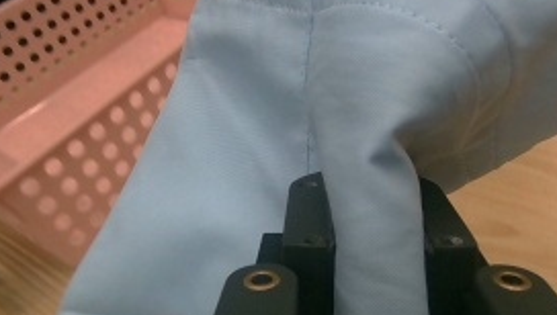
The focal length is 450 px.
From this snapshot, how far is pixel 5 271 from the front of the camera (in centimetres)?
29.8

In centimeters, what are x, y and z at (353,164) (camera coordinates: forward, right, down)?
(8.2, 1.4, 0.1)

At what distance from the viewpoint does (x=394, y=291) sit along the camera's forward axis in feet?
0.233

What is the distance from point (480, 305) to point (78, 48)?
1.531ft

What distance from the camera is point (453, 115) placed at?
0.087 meters

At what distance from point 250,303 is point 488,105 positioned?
0.065 meters

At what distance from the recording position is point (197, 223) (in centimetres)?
14.3

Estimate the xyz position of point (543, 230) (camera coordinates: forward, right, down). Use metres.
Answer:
(0.222, 0.141, 0.039)

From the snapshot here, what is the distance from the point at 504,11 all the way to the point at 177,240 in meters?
0.112

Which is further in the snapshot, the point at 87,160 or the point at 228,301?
the point at 87,160

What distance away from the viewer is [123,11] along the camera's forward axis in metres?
0.480

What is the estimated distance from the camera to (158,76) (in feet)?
0.946

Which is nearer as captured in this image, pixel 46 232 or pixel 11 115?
pixel 46 232

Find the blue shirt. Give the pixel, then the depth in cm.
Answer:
(332,91), 9.1 cm

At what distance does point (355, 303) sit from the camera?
73 mm

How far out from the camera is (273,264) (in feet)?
0.245

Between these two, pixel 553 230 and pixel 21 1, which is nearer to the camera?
pixel 553 230
